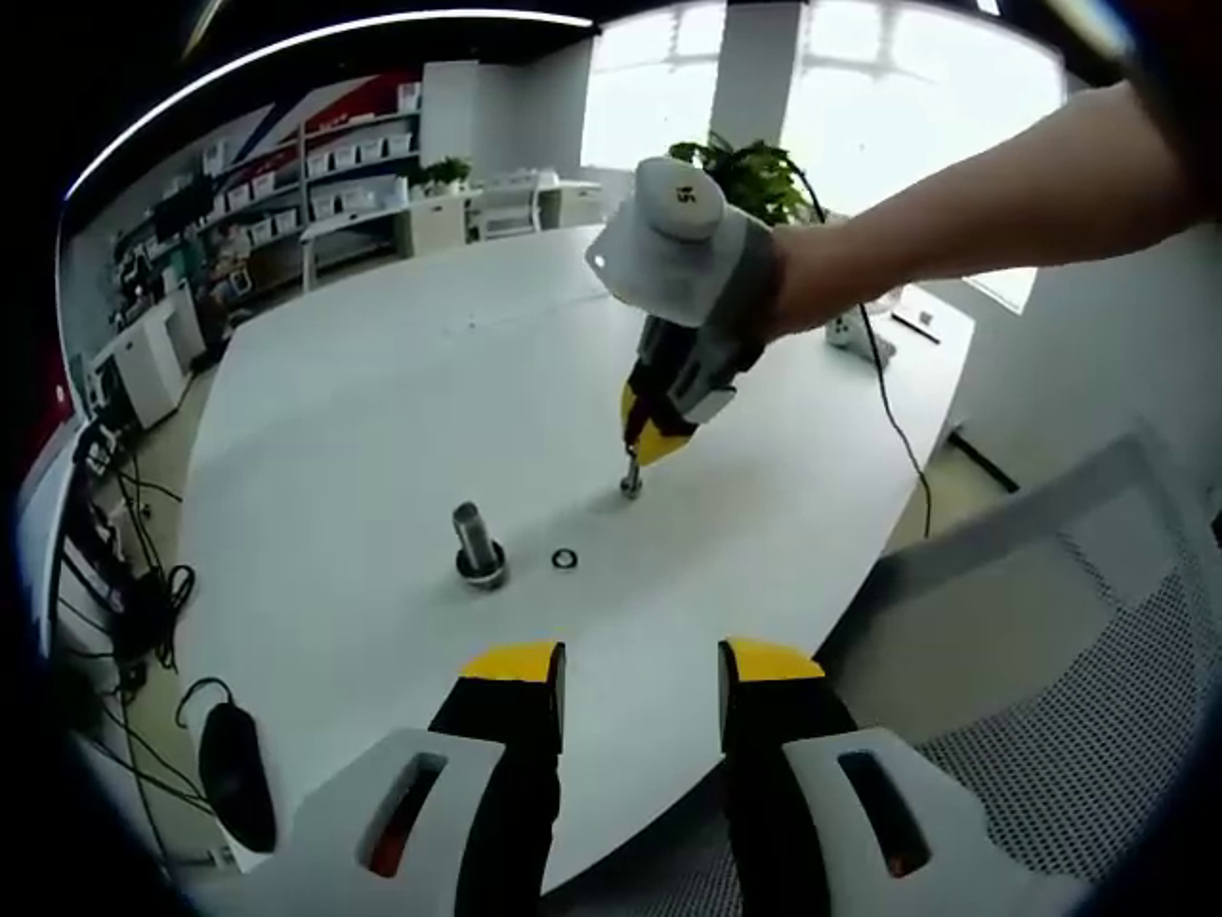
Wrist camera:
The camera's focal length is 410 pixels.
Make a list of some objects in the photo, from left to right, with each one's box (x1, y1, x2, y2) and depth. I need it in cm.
1. white desk: [178, 227, 972, 888], 33.4 cm
2. white storage bin: [342, 187, 376, 214], 221.3 cm
3. white cabinet: [411, 197, 466, 256], 235.0 cm
4. green potted plant: [426, 157, 472, 193], 247.0 cm
5. green potted plant: [668, 134, 811, 225], 77.3 cm

